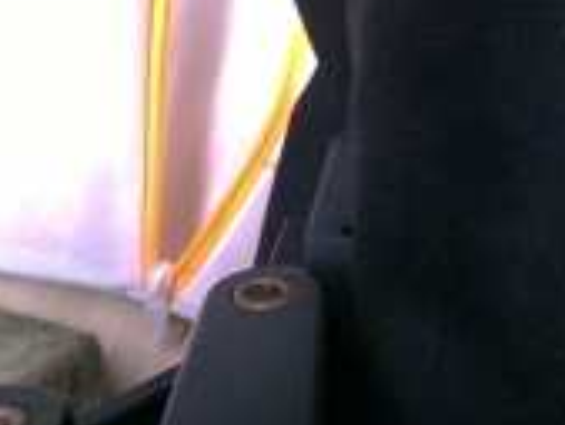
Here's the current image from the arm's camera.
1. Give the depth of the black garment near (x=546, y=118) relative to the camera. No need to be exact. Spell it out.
six centimetres
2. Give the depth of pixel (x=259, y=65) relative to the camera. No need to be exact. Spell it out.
twenty-five centimetres
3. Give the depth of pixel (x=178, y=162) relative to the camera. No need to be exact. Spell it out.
twenty-five centimetres
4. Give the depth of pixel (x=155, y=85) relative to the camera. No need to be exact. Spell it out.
twenty-five centimetres
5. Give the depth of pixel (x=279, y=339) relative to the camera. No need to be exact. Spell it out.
seven centimetres
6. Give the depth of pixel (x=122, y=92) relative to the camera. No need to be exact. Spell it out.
twenty-five centimetres
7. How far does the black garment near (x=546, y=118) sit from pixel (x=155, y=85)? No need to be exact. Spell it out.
twenty centimetres
